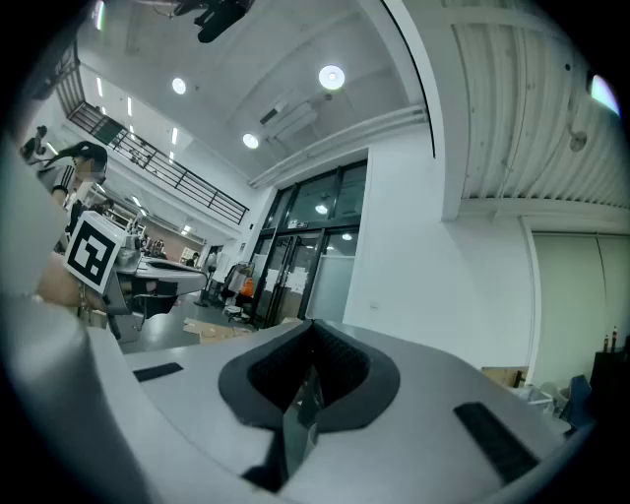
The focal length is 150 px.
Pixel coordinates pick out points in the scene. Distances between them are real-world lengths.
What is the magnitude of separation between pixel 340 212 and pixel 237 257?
139.65 inches

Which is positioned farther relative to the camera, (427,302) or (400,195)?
(400,195)

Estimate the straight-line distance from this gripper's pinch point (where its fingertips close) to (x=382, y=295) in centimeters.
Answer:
187.7

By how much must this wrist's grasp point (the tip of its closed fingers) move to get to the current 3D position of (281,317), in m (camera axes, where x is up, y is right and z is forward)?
(-1.403, -0.710, 2.853)

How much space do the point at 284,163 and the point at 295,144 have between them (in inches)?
27.43

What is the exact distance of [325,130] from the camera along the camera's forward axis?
3.38 metres

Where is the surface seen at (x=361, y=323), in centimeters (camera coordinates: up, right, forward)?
(-93.7, 59.2, 171.4)

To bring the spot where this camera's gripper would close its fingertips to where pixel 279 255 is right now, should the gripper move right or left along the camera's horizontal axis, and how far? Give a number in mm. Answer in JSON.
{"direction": "left", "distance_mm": 910}

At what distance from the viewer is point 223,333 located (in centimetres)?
226.8

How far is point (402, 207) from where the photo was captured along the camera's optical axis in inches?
76.76

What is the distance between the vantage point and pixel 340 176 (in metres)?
3.58

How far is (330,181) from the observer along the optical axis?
3828 mm

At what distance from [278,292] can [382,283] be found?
2.30 meters

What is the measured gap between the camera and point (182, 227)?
535.5cm

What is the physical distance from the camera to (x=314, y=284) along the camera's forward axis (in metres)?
2.79

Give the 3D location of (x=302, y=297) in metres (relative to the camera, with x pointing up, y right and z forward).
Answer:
(-0.933, -0.231, 2.761)

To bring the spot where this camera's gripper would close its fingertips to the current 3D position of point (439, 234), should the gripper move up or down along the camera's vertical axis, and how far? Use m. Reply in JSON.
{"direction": "up", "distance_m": 0.230}

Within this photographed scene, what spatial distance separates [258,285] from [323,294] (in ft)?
6.41

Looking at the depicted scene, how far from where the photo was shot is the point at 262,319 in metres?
3.24

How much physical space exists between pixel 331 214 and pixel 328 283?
1.53m

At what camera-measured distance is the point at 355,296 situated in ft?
6.22

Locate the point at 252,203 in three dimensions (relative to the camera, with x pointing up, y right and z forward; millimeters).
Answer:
(1849, -2508, 5598)

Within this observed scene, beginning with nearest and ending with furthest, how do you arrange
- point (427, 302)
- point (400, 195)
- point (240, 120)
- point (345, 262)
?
1. point (427, 302)
2. point (400, 195)
3. point (345, 262)
4. point (240, 120)

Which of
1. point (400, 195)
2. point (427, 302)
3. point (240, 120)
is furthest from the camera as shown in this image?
point (240, 120)

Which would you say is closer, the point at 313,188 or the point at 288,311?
the point at 288,311

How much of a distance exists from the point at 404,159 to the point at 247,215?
5324 mm
